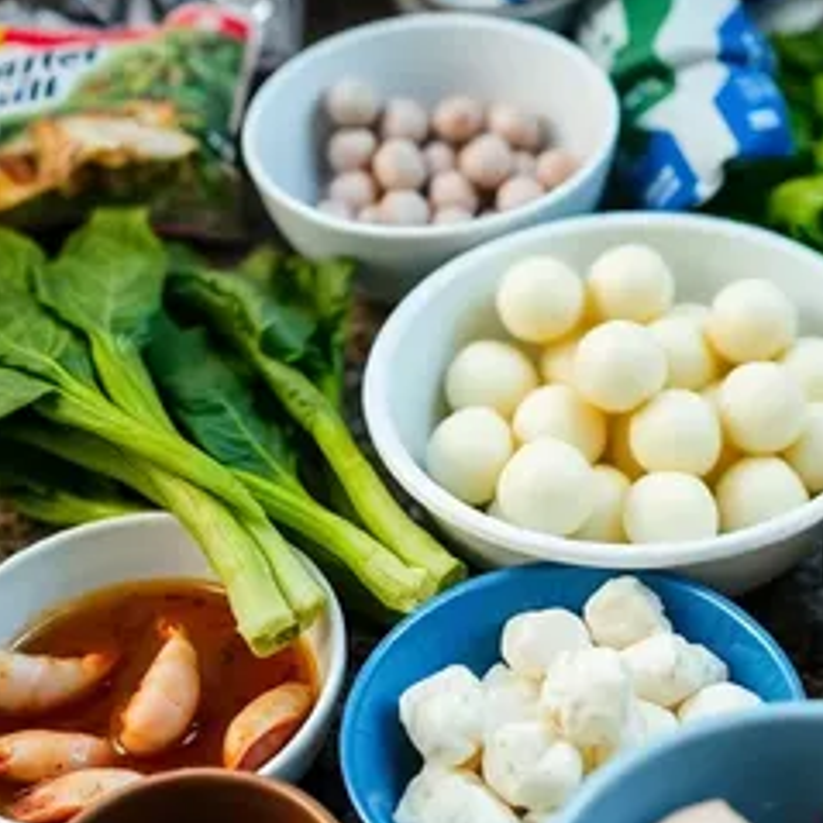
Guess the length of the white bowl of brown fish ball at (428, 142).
About 13 cm
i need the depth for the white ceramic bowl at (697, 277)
About 90 cm
